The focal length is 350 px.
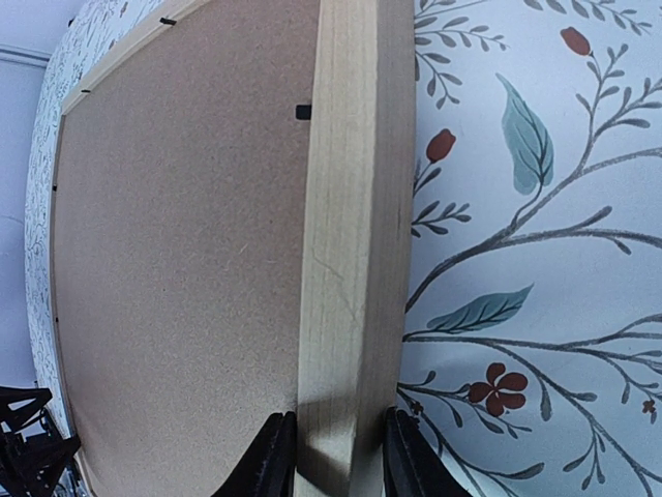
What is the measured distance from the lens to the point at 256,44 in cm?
12.1

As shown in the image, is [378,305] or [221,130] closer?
[378,305]

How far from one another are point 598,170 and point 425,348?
6.7 centimetres

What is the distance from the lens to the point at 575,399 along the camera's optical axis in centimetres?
7.0

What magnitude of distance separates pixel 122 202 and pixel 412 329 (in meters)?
0.167

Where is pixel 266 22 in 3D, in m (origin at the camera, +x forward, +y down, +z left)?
(0.119, -0.089, 0.026)

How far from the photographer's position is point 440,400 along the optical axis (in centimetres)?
9.1

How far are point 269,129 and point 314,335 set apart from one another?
2.84 inches

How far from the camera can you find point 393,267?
88 millimetres

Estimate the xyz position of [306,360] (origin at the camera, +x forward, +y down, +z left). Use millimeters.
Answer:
(88, 29, 7)

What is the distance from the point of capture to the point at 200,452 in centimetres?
14.4

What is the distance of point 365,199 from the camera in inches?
3.11

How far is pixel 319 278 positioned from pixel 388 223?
0.021 metres

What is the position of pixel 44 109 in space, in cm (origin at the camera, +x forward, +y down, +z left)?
(43.7, -23.8, 50.0)

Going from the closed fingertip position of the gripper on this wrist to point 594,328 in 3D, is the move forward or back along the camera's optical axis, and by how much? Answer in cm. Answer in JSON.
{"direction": "back", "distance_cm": 2.5}

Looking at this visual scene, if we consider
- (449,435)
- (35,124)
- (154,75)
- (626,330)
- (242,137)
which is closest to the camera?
(626,330)

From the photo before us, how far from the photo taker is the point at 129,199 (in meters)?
0.167

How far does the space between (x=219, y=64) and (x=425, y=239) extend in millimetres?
113

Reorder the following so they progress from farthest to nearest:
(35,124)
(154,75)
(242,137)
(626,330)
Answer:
(35,124)
(154,75)
(242,137)
(626,330)

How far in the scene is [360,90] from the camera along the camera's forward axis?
7.9cm

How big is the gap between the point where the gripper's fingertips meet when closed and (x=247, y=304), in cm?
5.3

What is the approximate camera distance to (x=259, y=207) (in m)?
0.119

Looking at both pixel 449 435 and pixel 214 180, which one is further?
pixel 214 180

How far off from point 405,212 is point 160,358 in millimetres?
138

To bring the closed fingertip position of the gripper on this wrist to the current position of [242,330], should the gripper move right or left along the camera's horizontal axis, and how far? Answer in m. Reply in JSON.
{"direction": "left", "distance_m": 0.034}

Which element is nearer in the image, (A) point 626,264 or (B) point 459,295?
(A) point 626,264

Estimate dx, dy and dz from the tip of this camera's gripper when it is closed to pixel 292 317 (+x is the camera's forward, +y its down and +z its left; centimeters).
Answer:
(1.7, -3.0, 1.4)
